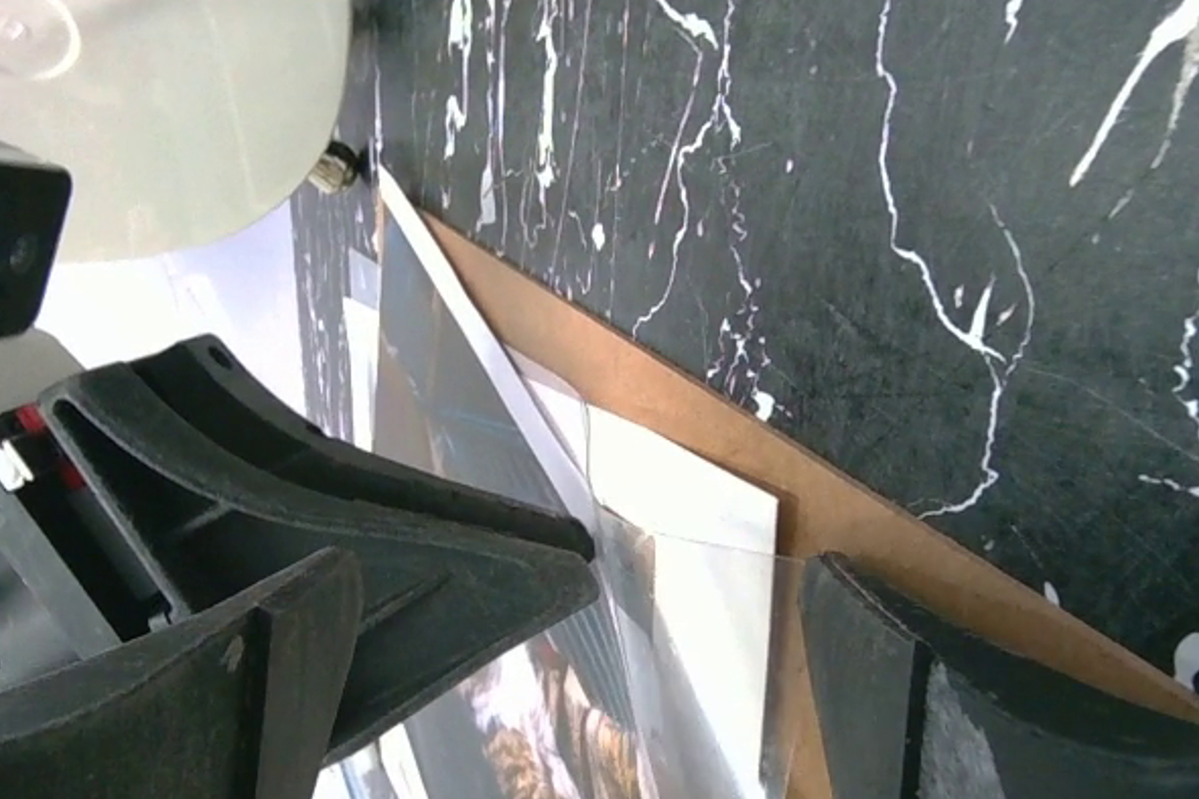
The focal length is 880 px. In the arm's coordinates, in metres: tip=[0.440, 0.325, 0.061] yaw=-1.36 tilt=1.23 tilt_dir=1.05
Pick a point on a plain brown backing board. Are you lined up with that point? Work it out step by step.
Plain brown backing board: at (836, 518)
Going straight down, the gripper lands at: (767, 539)
Gap right in the picture: about 0.017 m
Gap up in the picture: about 0.009 m
Picture right, in the arm's axes = (cos(yaw), sin(yaw)) = (cos(-1.36), sin(-1.36)) = (0.209, -0.978)
Picture up, in the arm's axes = (-sin(yaw), cos(yaw)) = (0.978, 0.209)
Move = gap right * picture right + gap up * picture up = 0.017 * (0.209, -0.978) + 0.009 * (0.978, 0.209) = (0.012, -0.015) m
Goal = tip + move = (0.440, 0.325) + (0.012, -0.015) = (0.452, 0.310) m
Distance to move = sqrt(0.012^2 + (-0.015)^2) = 0.019 m
Lined up (within 0.02 m)? 0.019 < 0.02, so yes
